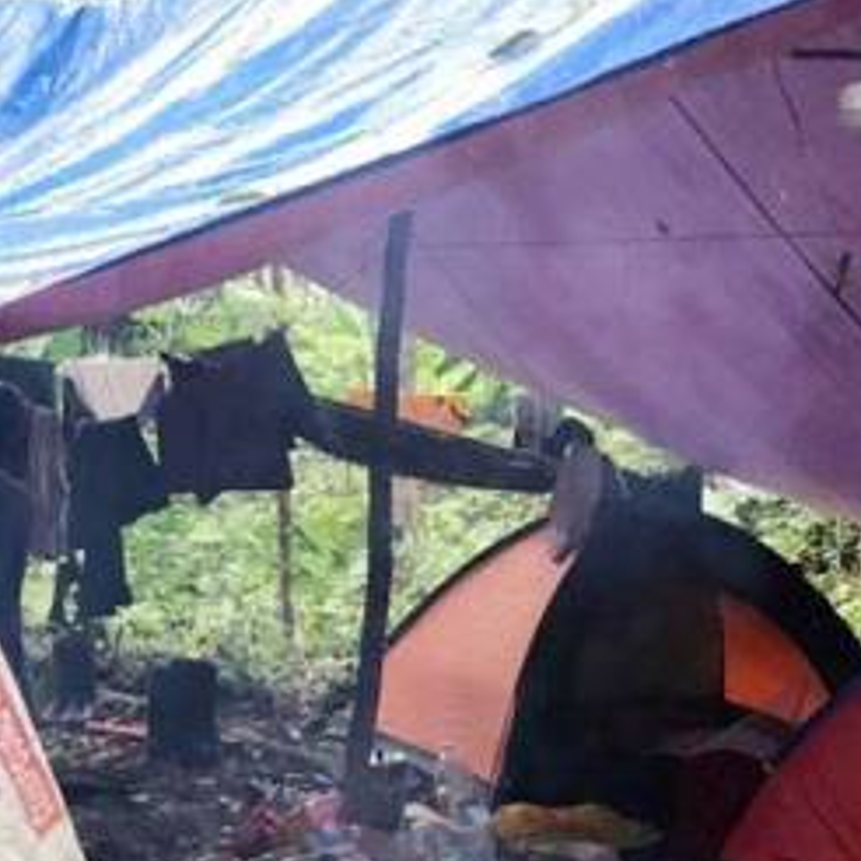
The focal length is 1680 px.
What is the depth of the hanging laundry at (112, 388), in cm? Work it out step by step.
Edge pixels: (59, 371), (164, 371)
Physical size ≈ 37.3 cm
Apparent size = 164 - 59 = 105 px
Depth = focal length * physical size / apparent size = 1680 * 37.3 / 105 = 596.8 cm
